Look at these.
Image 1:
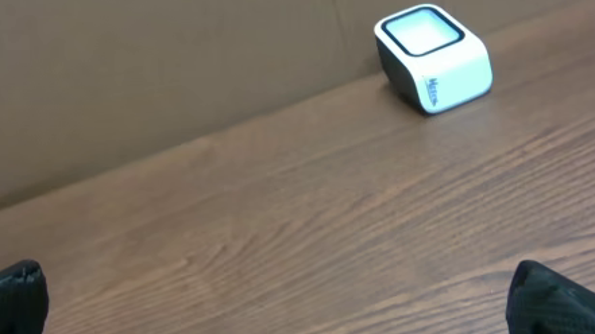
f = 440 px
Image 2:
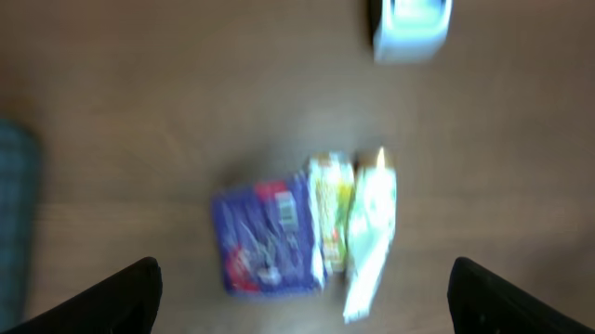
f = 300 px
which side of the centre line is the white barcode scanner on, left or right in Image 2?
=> Right
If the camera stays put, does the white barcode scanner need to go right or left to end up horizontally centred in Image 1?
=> Left
